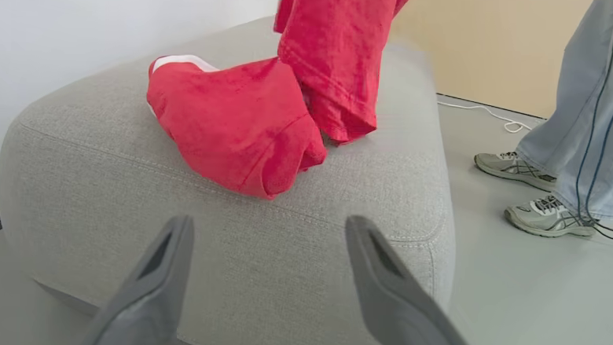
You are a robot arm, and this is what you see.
Query: Say how far the spot at (x=512, y=299) is from the spot at (x=349, y=130).
Options: 26.2 inches | 66.5 inches | 41.7 inches
Result: 26.2 inches
Query: Say how far the spot at (x=529, y=89) is from the spot at (x=161, y=23).
Options: 68.8 inches | 563.2 inches | 279.5 inches | 138.7 inches
Result: 68.8 inches
Query: Say how far the spot at (x=339, y=250) is from the spot at (x=111, y=23).
Options: 32.1 inches | 14.7 inches
Result: 32.1 inches
Query: What is the distance between the camera and the spot at (x=541, y=159)?
Options: 103.9 inches | 217.6 inches | 49.7 inches
Result: 49.7 inches
Query: Quick one: depth of the spot at (x=161, y=23)?
Options: 41.2 inches | 21.5 inches
Result: 41.2 inches
Query: Tell me by how much the spot at (x=529, y=89) is farther from the camera than the spot at (x=339, y=250).
Options: 62.6 inches | 132.3 inches | 192.3 inches | 91.0 inches
Result: 62.6 inches
Query: what is distance of the spot at (x=111, y=23) to the camera
Options: 73.4 inches | 34.6 inches
Result: 34.6 inches
